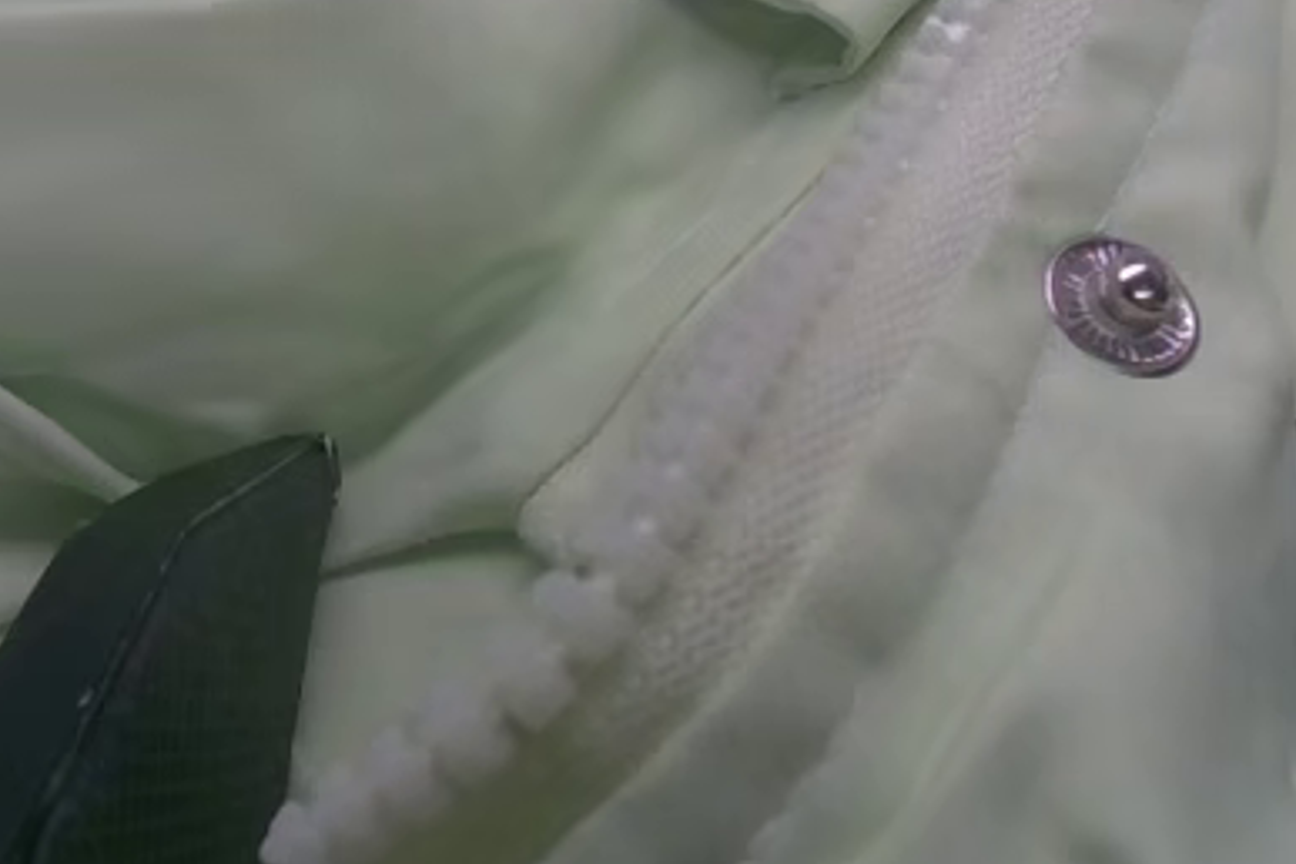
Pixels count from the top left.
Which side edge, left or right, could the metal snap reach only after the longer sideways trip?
left

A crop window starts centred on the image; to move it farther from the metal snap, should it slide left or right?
left

